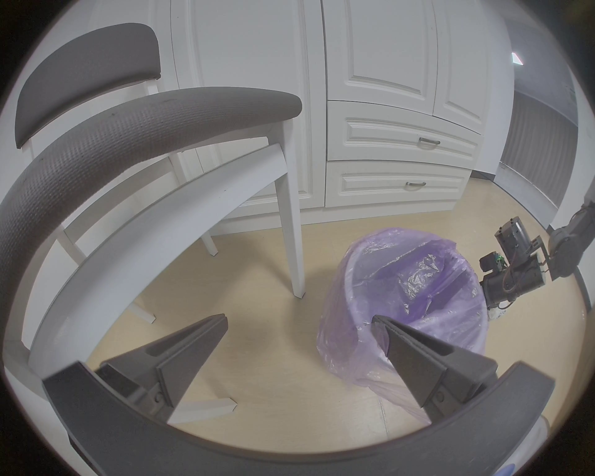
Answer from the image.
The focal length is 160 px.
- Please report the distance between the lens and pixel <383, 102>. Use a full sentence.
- The camera sees pixel <383, 102> at a depth of 35.6 cm.
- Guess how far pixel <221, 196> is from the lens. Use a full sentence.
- Pixel <221, 196> has a depth from the camera of 11.7 cm.
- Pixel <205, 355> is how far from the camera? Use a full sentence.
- The camera's distance to pixel <205, 355> comes out to 6.8 cm.
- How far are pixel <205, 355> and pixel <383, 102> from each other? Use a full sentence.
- The estimated distance from pixel <383, 102> to pixel <205, 355> is 63.7 cm.
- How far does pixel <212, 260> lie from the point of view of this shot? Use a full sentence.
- From the lens, pixel <212, 260> is about 55.7 cm away.
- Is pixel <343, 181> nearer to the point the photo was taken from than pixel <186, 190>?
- nope
